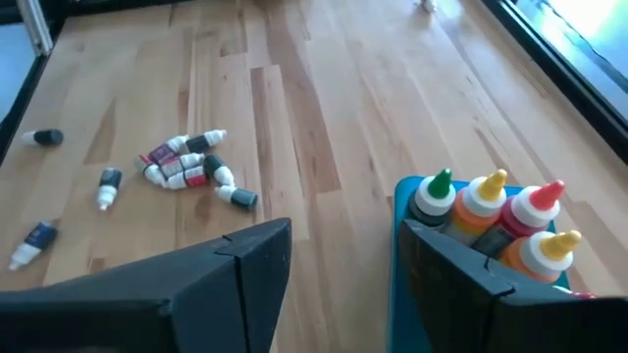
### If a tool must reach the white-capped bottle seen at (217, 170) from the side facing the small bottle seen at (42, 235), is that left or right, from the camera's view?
left

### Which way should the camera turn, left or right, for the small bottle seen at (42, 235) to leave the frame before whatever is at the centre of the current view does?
right

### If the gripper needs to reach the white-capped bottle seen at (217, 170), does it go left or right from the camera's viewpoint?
left

